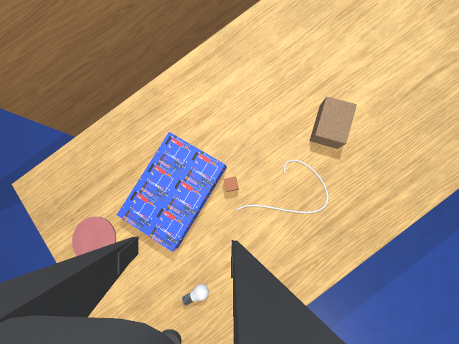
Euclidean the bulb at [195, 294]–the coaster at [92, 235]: 9.3 in
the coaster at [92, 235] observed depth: 18.2 in
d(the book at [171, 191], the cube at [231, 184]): 4.4 in
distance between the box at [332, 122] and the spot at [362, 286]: 42.7 in
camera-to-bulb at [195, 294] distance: 16.2 in
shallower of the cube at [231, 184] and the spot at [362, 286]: the cube at [231, 184]
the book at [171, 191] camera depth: 16.9 in
